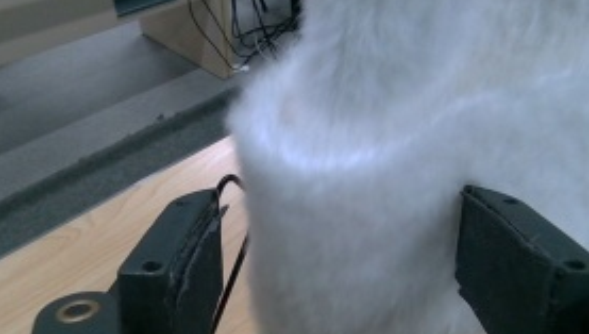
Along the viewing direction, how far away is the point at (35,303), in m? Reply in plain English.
The distance between the lens and the point at (35,303) is 0.37 m.

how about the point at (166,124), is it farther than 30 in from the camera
yes

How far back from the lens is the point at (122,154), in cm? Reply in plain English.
The point at (122,154) has a depth from the camera of 144 cm.

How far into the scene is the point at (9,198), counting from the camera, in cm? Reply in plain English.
In camera coordinates, the point at (9,198) has a depth of 128 cm.

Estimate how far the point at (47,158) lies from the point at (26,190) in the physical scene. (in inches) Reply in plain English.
Between the point at (26,190) and the point at (47,158), the distance is 6 in.

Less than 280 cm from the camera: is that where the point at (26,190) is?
yes

